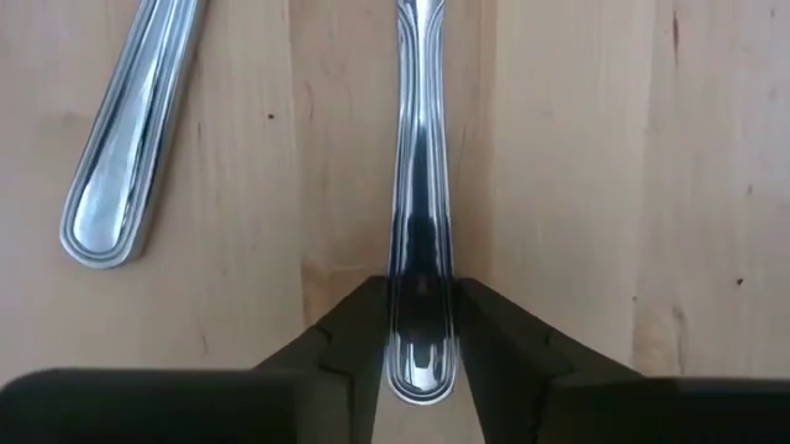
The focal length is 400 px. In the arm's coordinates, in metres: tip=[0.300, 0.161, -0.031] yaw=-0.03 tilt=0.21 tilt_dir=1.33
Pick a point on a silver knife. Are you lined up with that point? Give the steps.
Silver knife: pixel (111, 196)
Going straight down, the gripper lands at: (430, 292)
Gap right in the image: about -0.072 m
Gap up in the image: about 0.028 m
Image right, in the arm's axes = (cos(yaw), sin(yaw)) = (cos(-0.03), sin(-0.03)) = (1.000, -0.030)
Image up, in the arm's axes = (-sin(yaw), cos(yaw)) = (0.030, 1.000)
Move = gap right * image right + gap up * image up = -0.072 * (1.000, -0.030) + 0.028 * (0.030, 1.000) = (-0.071, 0.030) m
New position = tip + move = (0.300, 0.161) + (-0.071, 0.030) = (0.229, 0.191) m
Distance to move = sqrt((-0.071)^2 + 0.030^2) = 0.077 m
Lined up (within 0.02 m)? 0.077 >= 0.02, so no
